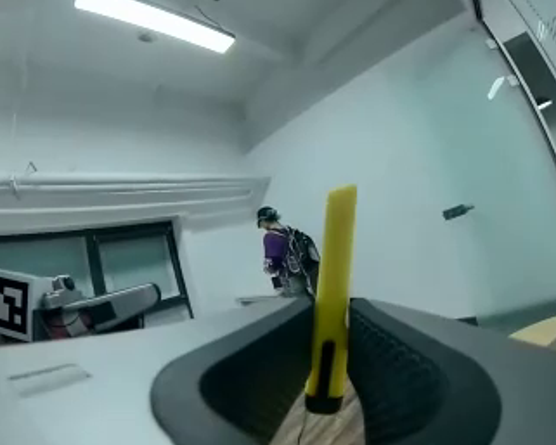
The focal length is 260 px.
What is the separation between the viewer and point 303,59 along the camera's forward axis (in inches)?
100.87

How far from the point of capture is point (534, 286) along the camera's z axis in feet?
4.304

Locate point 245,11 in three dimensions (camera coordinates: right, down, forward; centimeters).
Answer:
(-40.8, -200.4, 205.4)

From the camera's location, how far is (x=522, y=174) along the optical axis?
1.265 m

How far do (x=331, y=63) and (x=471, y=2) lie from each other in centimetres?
148.4

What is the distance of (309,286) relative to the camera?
2265 millimetres

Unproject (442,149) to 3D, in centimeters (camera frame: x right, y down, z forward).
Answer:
(122.7, -51.9, 165.4)

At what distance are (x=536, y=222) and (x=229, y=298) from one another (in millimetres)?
3047

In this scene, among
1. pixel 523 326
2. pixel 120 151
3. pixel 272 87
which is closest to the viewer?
pixel 523 326

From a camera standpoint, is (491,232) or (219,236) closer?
(491,232)

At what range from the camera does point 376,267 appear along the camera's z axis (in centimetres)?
227.5

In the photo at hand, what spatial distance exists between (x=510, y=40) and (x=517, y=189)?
1221 millimetres

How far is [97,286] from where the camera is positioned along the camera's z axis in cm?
251.9

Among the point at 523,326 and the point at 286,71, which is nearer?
the point at 523,326

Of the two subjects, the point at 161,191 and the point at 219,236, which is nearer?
the point at 161,191

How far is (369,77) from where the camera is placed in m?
2.011

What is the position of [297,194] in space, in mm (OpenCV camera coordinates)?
(206, -303, 2884)

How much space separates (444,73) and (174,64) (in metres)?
2.724

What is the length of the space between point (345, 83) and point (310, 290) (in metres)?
1.950

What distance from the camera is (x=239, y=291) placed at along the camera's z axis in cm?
321.2

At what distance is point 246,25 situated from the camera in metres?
2.184

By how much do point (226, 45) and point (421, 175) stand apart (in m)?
1.899

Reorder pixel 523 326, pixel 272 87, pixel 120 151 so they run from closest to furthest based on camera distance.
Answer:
pixel 523 326, pixel 120 151, pixel 272 87
